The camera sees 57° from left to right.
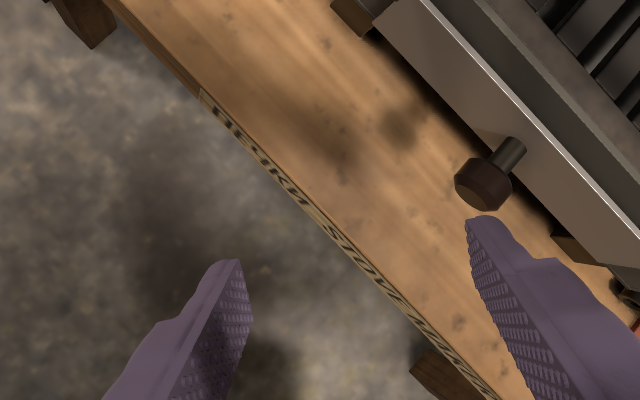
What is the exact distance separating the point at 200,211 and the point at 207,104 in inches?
29.80

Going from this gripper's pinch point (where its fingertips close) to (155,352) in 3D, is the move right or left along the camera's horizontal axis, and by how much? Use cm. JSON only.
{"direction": "left", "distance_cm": 5.3}

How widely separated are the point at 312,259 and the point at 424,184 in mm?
798

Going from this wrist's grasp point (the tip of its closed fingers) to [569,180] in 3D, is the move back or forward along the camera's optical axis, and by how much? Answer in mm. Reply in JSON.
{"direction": "forward", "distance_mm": 27}

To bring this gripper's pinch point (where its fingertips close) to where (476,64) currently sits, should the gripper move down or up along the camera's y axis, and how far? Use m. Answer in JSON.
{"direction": "up", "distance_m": 0.074}

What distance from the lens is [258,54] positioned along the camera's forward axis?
0.925ft

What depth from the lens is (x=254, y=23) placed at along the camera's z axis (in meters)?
0.281

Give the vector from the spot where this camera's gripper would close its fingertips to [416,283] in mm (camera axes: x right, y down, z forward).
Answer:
(37, 18, 95)

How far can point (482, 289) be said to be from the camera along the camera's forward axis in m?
0.188

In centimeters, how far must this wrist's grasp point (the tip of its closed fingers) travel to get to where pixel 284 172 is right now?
9.4

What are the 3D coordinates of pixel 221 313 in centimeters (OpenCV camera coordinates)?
(-2.9, 3.3, 17.2)

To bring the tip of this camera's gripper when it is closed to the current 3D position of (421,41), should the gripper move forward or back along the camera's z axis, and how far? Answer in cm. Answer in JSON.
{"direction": "forward", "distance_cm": 2.4}

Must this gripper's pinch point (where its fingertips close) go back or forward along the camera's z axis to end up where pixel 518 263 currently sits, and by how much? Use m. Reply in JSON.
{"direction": "back", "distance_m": 0.053}

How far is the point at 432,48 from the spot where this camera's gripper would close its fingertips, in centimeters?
9.2

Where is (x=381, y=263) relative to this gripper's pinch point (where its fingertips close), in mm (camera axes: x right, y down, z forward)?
(18, 7, 90)

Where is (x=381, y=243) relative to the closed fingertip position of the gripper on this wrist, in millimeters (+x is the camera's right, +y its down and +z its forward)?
(18, -3, 90)

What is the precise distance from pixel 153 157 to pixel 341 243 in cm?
77.0

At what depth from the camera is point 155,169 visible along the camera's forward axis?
1023 millimetres

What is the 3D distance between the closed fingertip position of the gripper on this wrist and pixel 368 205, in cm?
9.2

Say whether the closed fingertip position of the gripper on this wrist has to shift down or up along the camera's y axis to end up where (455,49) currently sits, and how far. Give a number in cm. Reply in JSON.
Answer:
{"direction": "up", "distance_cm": 8.0}
